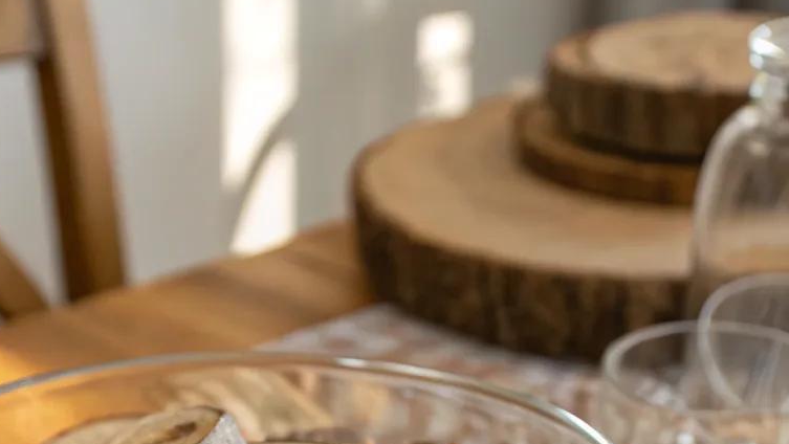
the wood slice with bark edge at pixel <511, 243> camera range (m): 1.3
